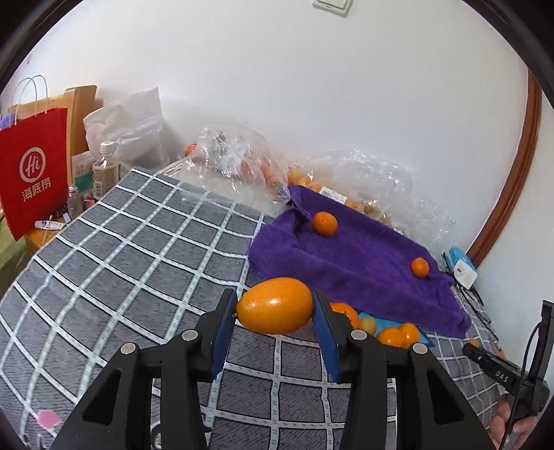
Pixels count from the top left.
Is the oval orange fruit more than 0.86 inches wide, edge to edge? Yes
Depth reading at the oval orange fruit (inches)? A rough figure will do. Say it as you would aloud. Four inches
